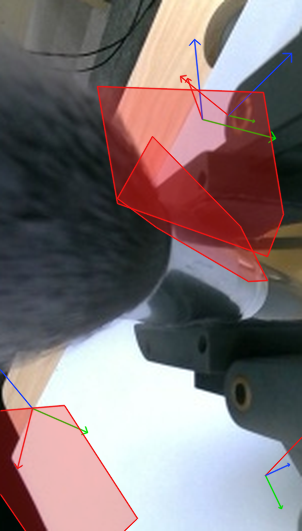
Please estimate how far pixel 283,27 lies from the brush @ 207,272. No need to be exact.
255 mm
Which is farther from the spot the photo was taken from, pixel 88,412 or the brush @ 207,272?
Pixel 88,412
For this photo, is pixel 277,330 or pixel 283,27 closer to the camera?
Pixel 277,330
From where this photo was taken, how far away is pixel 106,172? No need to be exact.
61 mm
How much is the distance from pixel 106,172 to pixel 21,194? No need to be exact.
13 mm
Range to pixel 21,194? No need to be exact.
54 mm
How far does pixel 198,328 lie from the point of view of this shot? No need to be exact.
79 mm
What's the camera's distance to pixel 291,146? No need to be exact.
71 mm
